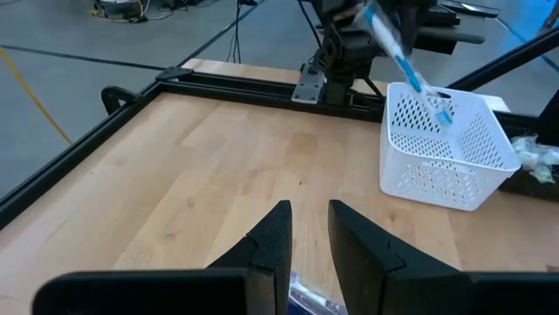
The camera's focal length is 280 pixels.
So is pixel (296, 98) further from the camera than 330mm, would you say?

Yes

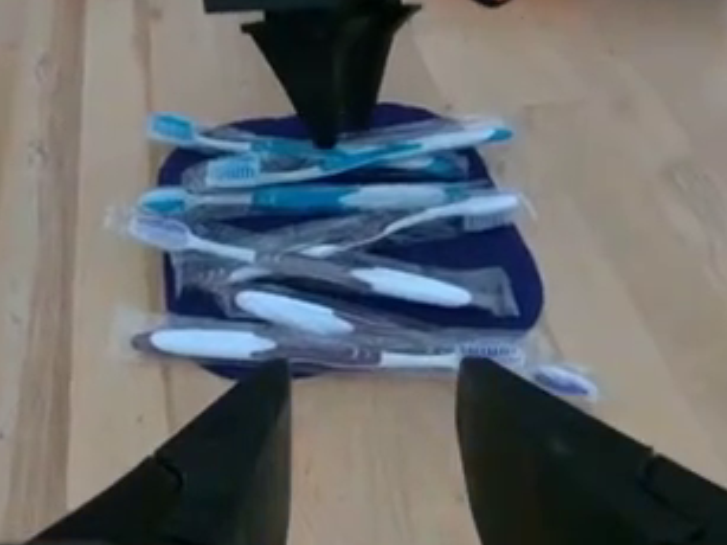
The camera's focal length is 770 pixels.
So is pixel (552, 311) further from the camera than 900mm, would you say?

No

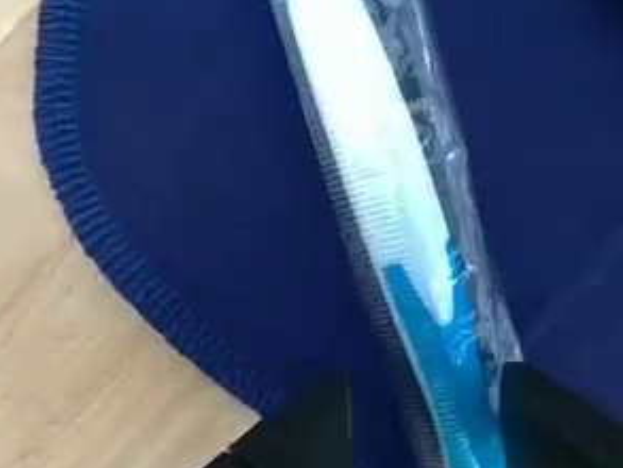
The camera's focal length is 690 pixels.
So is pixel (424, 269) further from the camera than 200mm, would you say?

No

